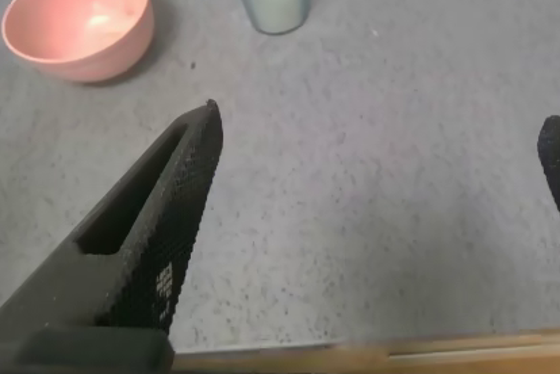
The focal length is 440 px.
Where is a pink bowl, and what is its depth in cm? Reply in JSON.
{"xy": [77, 26], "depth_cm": 50.2}
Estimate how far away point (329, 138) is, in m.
0.443
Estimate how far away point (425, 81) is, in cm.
47.5
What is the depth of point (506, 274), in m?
0.368
